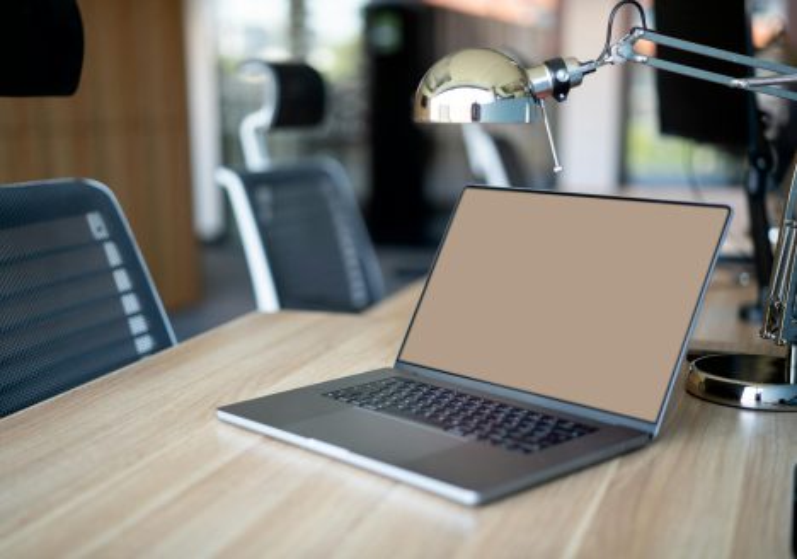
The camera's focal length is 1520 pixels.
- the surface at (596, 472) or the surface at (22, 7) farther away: the surface at (22, 7)
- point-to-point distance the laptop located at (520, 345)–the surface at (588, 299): 0.09 m
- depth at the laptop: 1.69 m
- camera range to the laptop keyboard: 1.58 m
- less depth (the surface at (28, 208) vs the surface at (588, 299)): the surface at (588, 299)
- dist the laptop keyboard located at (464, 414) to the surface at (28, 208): 0.72 m
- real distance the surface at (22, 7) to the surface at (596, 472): 0.87 m
